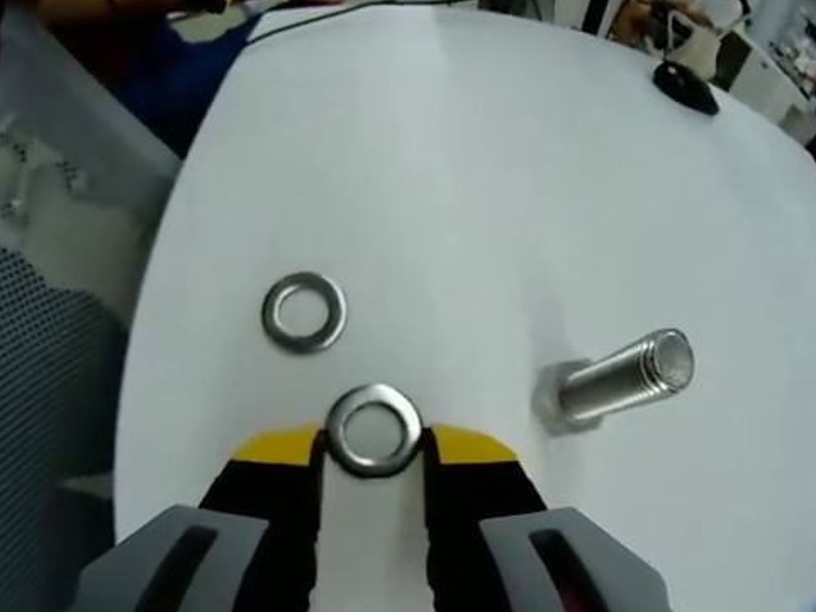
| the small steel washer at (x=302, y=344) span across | 3.5 centimetres |
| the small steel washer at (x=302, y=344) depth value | 14.0 centimetres |
